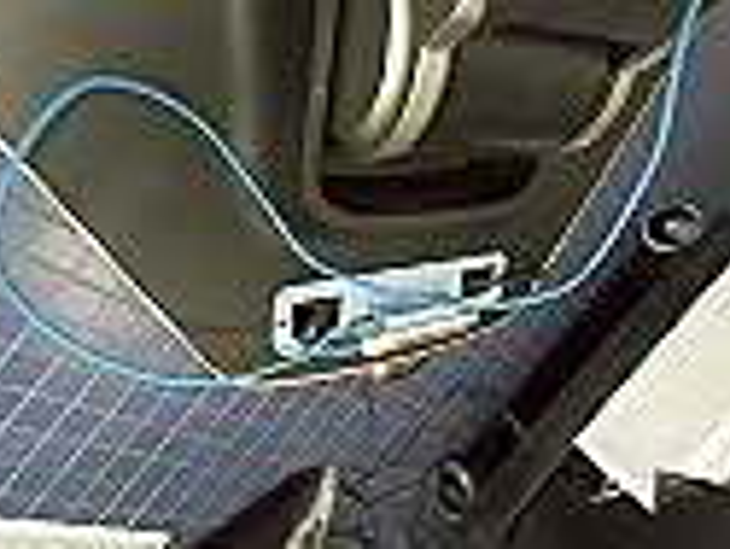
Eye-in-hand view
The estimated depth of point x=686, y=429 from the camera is 38.6 in.
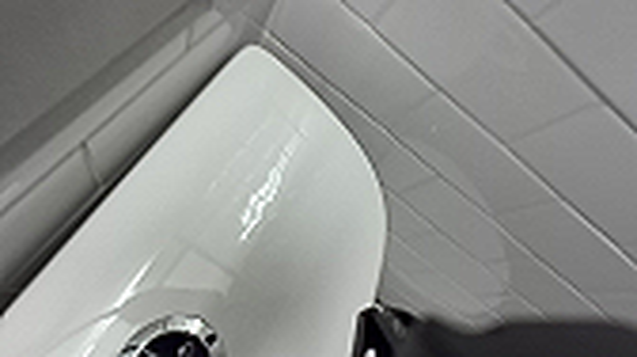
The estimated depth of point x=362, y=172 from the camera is 11.3 in.
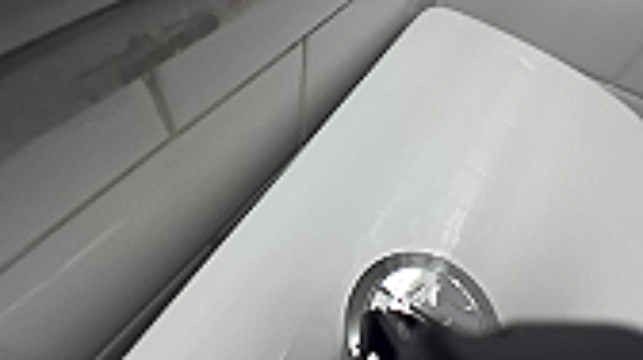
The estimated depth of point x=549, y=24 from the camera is 10.9 in.
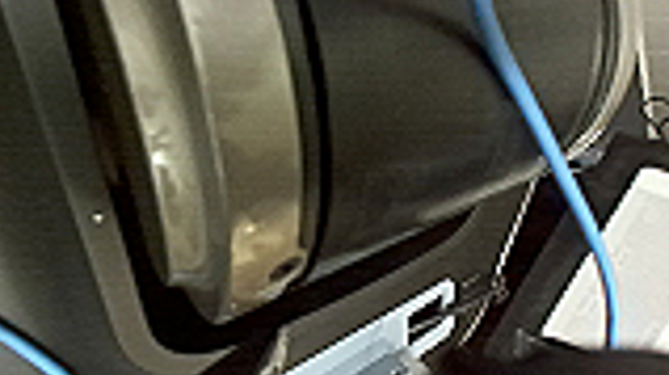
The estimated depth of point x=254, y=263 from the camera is 3.3 in.
